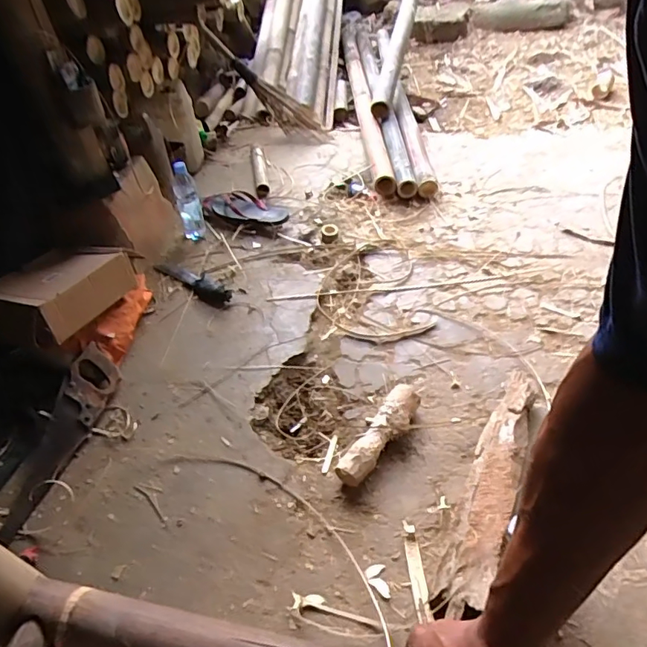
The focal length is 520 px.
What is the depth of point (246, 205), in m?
1.63
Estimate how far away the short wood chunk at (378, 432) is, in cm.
108.7
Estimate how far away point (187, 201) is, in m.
1.50
